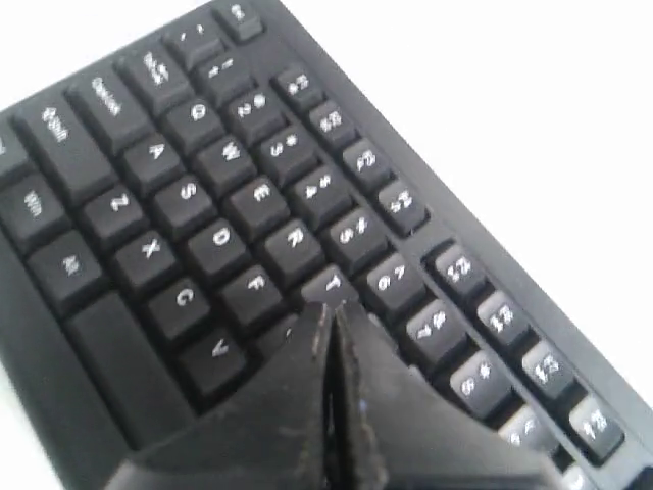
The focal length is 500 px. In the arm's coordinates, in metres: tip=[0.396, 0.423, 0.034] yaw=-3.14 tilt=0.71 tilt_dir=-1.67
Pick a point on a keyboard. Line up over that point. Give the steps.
Keyboard: pixel (202, 186)
Where the gripper would land: (320, 373)
Gap right in the image ~ -0.040 m
Gap up in the image ~ 0.059 m
Image right, in the arm's axes = (cos(yaw), sin(yaw)) = (cos(-3.14), sin(-3.14)) = (-1.000, -0.002)
Image up, in the arm's axes = (-sin(yaw), cos(yaw)) = (0.002, -1.000)
Move = gap right * image right + gap up * image up = -0.040 * (-1.000, -0.002) + 0.059 * (0.002, -1.000) = (0.040, -0.059) m
Goal = tip + move = (0.396, 0.423) + (0.040, -0.059) = (0.436, 0.364) m
Length of the move = sqrt(0.040**2 + (-0.059)**2) = 0.071 m
Already lined up (within 0.02 m)? 0.071 >= 0.02, so no
